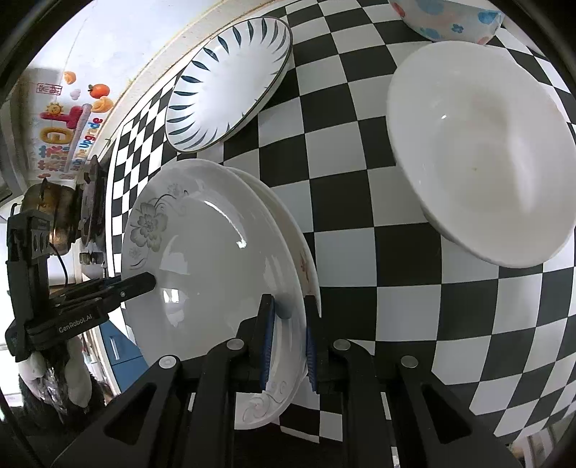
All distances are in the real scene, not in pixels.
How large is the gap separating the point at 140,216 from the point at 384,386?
8.34 inches

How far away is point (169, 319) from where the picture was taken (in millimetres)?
183

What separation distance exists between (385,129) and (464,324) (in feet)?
0.461

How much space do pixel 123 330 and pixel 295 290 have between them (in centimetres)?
50.7

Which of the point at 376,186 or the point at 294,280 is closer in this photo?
the point at 294,280

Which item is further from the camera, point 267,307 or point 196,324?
point 196,324

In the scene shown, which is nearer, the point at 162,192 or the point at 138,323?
the point at 162,192

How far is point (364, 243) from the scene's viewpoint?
0.452ft

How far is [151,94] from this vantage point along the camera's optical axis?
314 millimetres

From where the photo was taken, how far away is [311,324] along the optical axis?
0.286 ft

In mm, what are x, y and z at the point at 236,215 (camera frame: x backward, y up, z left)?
(-135, 18, 31)

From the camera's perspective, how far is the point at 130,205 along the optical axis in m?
0.323

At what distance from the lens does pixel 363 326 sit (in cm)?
13.8

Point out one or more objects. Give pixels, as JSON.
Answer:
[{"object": "plain white bowl", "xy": [478, 151]}]

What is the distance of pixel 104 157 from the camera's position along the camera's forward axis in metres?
0.454

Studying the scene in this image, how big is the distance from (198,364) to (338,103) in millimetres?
182

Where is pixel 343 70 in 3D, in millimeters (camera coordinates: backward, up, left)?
(-136, 143, -47)

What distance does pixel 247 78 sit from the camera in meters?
0.184
